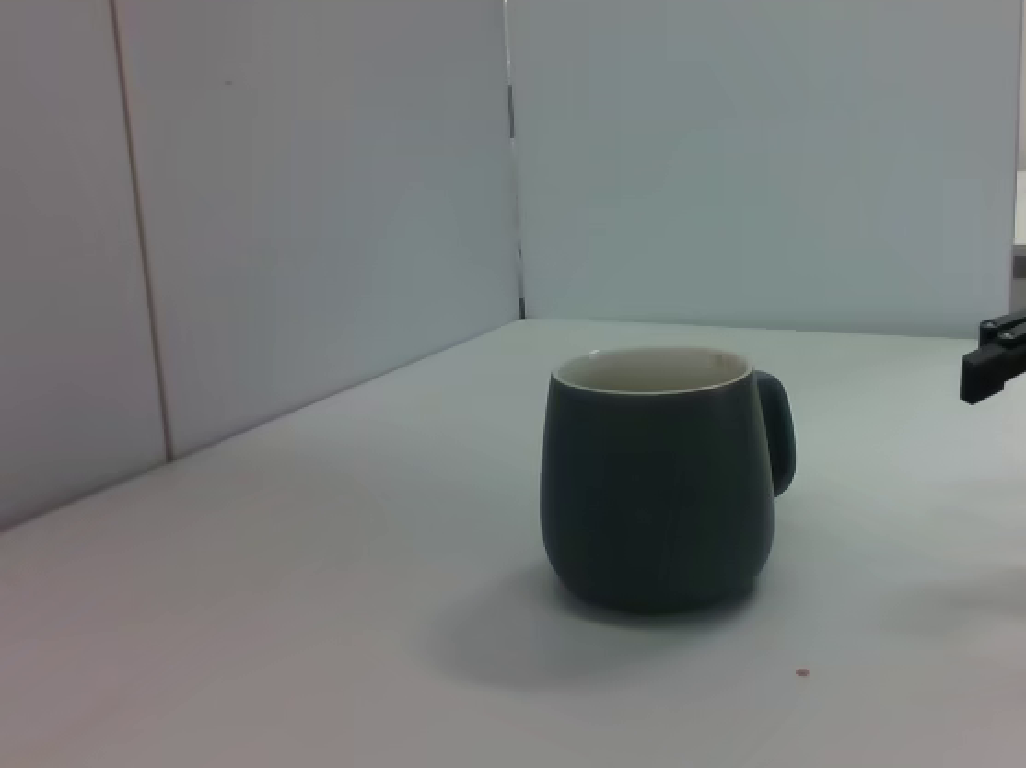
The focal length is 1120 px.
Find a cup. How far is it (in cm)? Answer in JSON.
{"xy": [669, 441], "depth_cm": 40.8}
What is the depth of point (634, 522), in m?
0.413
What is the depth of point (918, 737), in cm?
33.7
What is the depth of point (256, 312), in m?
0.687
